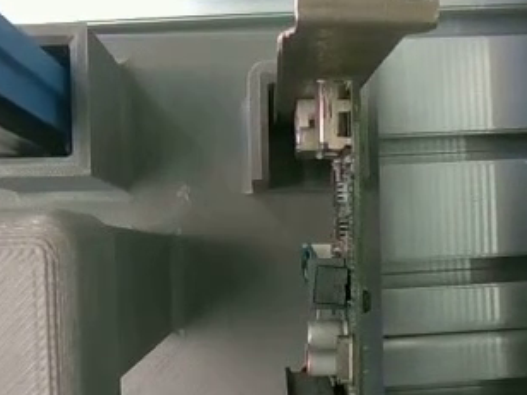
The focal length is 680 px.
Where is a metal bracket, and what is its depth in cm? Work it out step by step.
Pixel: (355, 14)
Endpoints: (296, 20), (435, 26)
Apparent span = √((435 - 296)² + (26 - 20)²) = 139 px
Real span ≈ 1.9 cm
Depth = focal length · real span / apparent span = 680 · 1.9 / 139 = 9.3 cm
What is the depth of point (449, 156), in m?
0.216
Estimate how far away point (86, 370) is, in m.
0.071
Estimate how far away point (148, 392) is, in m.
0.210
